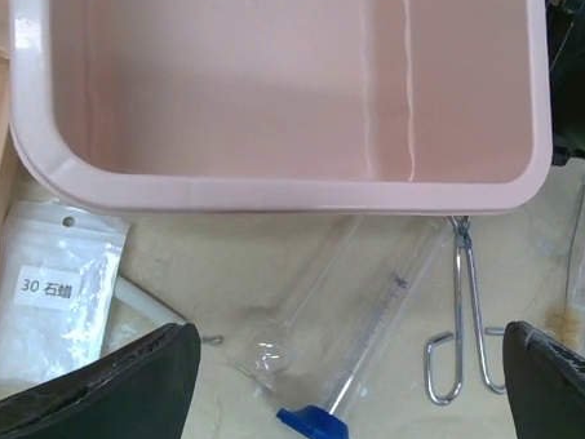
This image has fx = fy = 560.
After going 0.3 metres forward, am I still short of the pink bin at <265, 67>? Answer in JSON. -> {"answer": false}
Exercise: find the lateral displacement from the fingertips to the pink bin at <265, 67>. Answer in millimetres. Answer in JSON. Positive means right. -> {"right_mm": -62}
